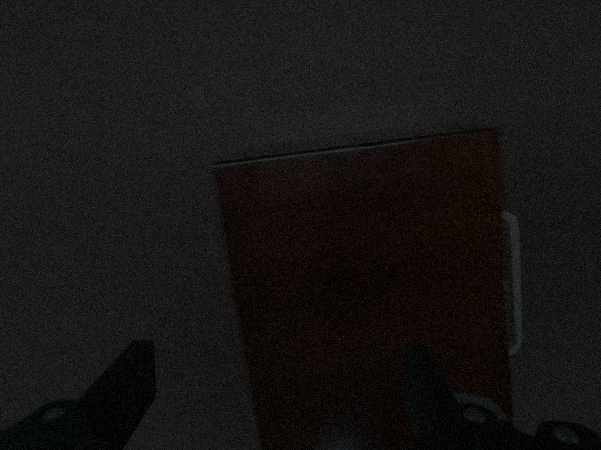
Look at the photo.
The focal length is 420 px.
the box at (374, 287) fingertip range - 0.243 metres
